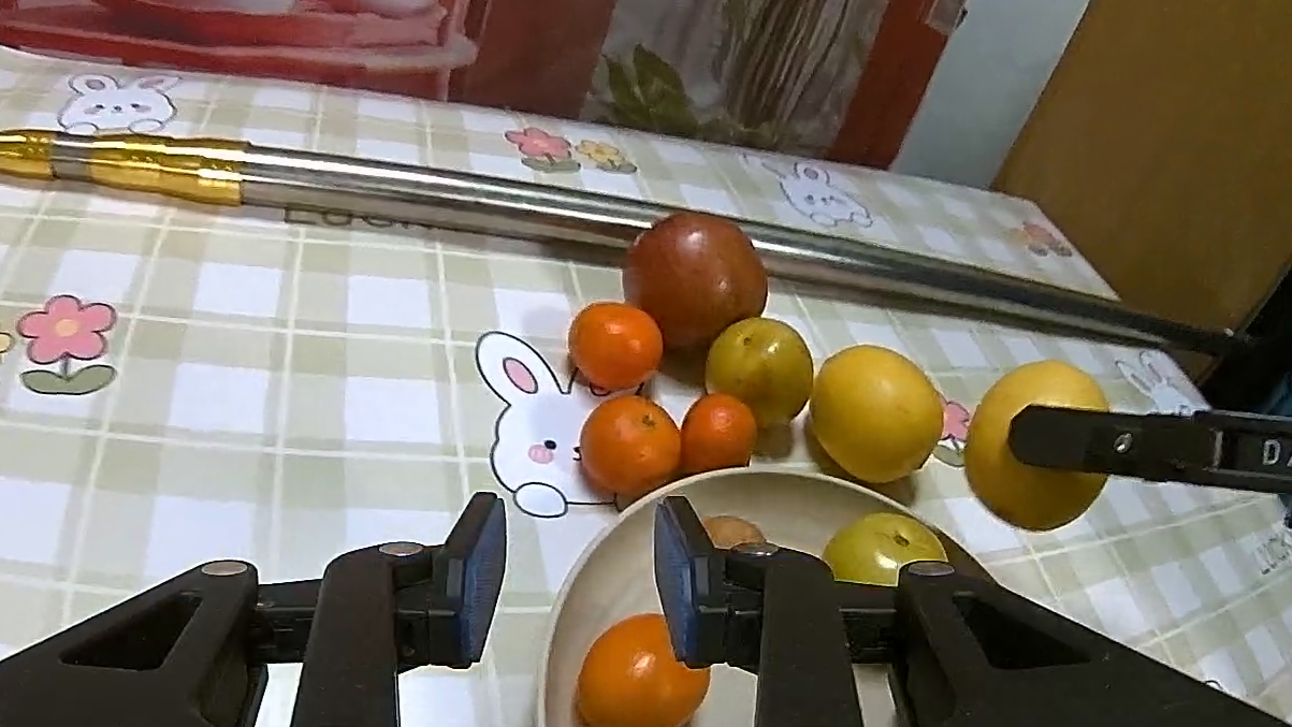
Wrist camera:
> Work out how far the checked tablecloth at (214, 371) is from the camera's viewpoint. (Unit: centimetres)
I'd estimate 28 centimetres.
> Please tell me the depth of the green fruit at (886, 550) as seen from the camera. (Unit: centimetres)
It's about 25 centimetres away.
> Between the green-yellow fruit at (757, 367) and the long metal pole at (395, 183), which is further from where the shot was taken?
The long metal pole sits farther back.
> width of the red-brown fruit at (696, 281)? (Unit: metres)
Maybe 0.06 metres.
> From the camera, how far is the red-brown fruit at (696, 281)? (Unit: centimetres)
Close to 33 centimetres.
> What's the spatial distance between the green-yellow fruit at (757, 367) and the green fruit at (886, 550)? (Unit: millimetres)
94 millimetres or so.
